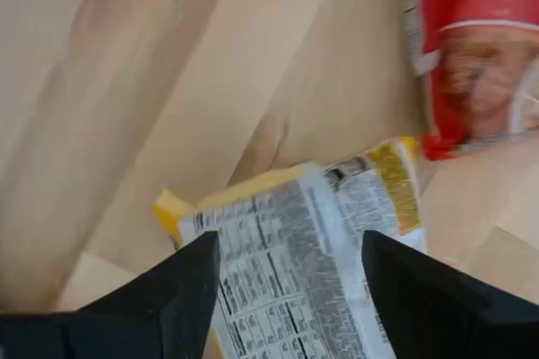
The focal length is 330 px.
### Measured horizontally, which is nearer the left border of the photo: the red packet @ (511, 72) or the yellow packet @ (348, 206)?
The yellow packet.

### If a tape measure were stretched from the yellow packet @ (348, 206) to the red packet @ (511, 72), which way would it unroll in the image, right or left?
Right.

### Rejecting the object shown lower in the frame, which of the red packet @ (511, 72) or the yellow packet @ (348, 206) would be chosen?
The red packet.

